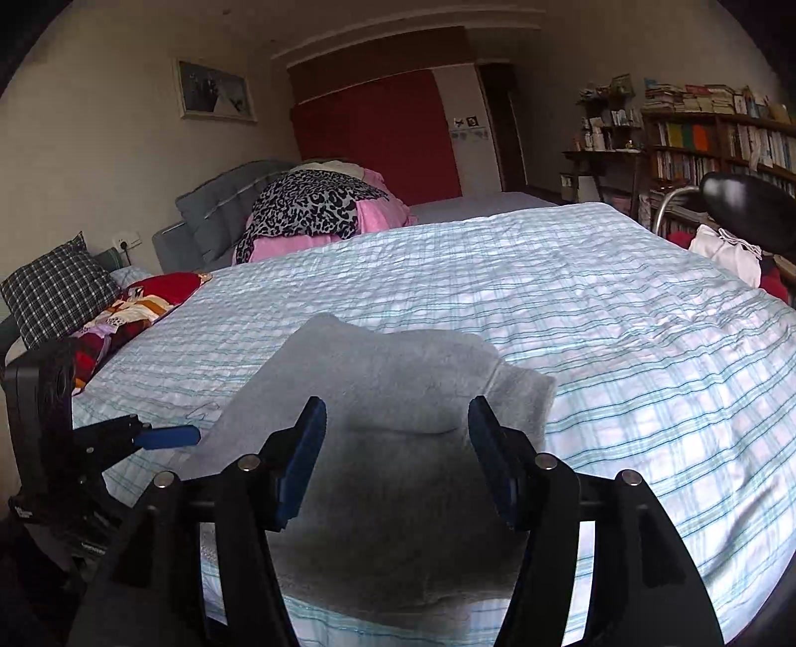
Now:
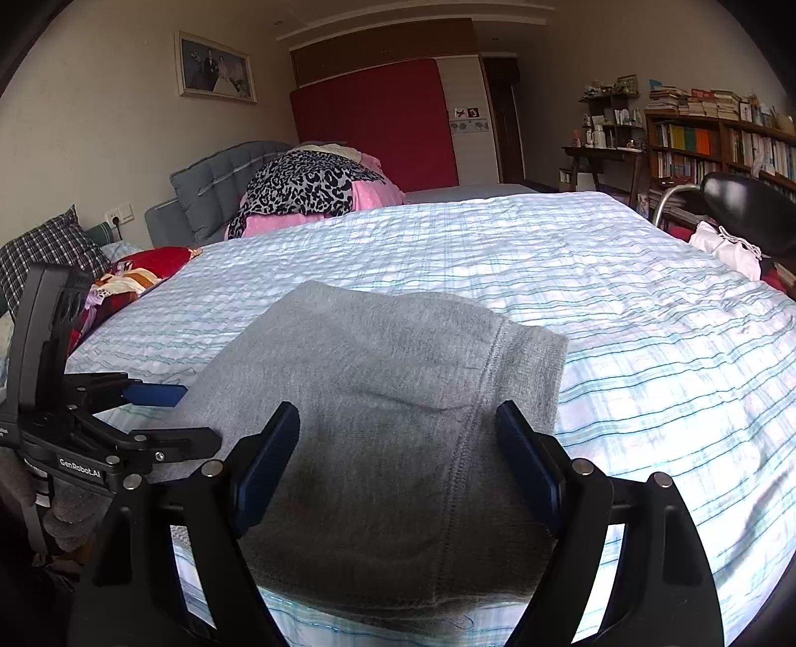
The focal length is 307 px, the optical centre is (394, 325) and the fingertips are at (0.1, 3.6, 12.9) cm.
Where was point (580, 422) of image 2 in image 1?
[571, 450]
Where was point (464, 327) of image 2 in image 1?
[464, 363]
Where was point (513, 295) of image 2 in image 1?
[515, 323]
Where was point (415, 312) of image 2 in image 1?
[418, 350]
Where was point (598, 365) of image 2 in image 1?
[590, 395]
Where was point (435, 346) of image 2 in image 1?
[435, 380]
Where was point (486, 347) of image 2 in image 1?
[482, 381]
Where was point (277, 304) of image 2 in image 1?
[291, 339]
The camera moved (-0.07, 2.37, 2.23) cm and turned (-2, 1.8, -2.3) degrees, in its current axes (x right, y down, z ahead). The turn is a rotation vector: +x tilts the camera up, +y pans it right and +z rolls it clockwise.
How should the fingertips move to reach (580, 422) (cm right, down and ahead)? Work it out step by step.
Same point in image 1: (571, 450)
Lens distortion: too large to triangulate
Depth ≈ 14.2 cm
Right of the camera ≈ 10.4 cm
Down from the camera ≈ 5.4 cm
From the fingertips = (right, down, depth) - fingertips = (10.4, 5.4, 14.2) - (0.1, 3.6, 12.9) = (10.3, 1.8, 1.3) cm
If I closed now, would that point be between the fingertips? no
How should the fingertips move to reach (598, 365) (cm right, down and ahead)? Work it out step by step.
Same point in image 1: (590, 395)
Lens distortion: large, but it mostly cancels out here
With the camera's turn undone = (590, 395) rotated by (2, -1.8, 2.3) degrees = (573, 390)
Parallax in x = 573 - 598 = -25 px
Pixels from centre = 573 - 394 = 179 px
Depth = (focal length · move right - pixels from centre · move ahead) / parallax = (307 · (-0.07) - 179 · 2.23) / (-25) = (-21.49 - 399.17) / (-25) = -420.66 / (-25) = 16.8 cm
Right of the camera ≈ 13.4 cm
Down from the camera ≈ 2.6 cm
From the fingertips = (right, down, depth) - fingertips = (13.4, 2.6, 16.8) - (0.1, 3.6, 12.9) = (13.3, -1.0, 3.9) cm
If I closed now, would that point be between the fingertips? no
